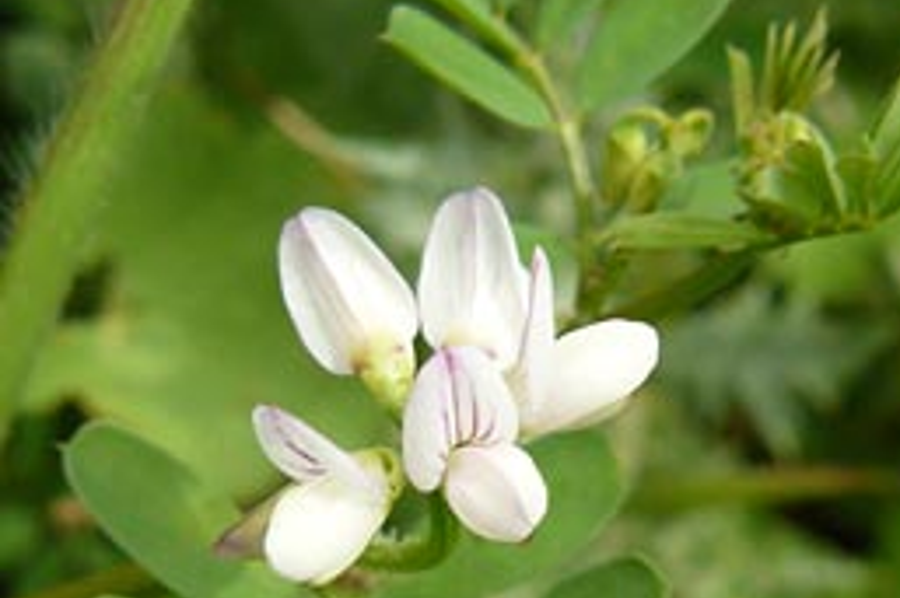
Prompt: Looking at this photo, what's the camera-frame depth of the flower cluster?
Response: 14.5 cm

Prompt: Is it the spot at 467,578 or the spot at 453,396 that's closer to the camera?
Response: the spot at 453,396

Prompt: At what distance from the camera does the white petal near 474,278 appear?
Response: 14.9 cm

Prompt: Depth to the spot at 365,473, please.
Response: 14.8 cm

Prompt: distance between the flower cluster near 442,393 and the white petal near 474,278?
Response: 0.7 cm

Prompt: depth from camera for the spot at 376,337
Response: 15.2 cm

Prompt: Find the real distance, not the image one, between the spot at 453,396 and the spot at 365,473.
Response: 0.6 cm

